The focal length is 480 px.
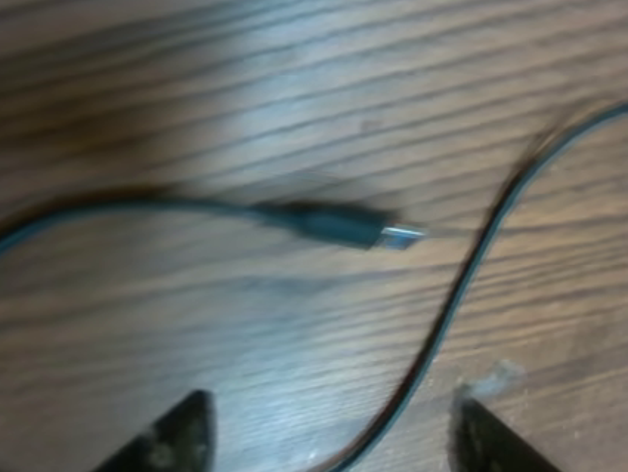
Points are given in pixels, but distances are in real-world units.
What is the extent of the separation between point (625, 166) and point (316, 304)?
12.6 cm

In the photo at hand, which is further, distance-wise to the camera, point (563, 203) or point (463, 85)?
point (563, 203)

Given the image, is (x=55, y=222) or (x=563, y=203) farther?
(x=563, y=203)

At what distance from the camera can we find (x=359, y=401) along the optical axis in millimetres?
179

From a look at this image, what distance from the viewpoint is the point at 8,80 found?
12.1cm

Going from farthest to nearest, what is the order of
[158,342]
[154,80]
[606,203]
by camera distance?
[606,203] > [158,342] > [154,80]

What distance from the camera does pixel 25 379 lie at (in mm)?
146

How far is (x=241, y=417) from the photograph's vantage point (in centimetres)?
16.8

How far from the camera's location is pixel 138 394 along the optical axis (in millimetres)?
156

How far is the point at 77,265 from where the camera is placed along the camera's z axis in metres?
0.139

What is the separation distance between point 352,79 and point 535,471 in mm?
111

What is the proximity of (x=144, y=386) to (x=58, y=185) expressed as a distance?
6.8 centimetres

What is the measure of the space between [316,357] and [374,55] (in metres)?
0.100

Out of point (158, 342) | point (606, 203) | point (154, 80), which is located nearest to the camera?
point (154, 80)

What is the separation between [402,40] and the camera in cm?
14.0

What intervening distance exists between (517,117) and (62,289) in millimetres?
150

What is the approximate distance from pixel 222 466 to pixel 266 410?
0.027 meters

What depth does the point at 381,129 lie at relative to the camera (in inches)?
5.78

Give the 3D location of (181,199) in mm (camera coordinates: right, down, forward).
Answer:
(-38, -10, 140)

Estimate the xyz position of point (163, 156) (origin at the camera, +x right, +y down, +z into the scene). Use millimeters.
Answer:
(-41, -22, 135)

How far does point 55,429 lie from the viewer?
0.154 m

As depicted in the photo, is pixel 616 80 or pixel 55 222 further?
pixel 616 80

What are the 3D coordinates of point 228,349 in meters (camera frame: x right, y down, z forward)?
(-0.028, 0.037, 0.159)
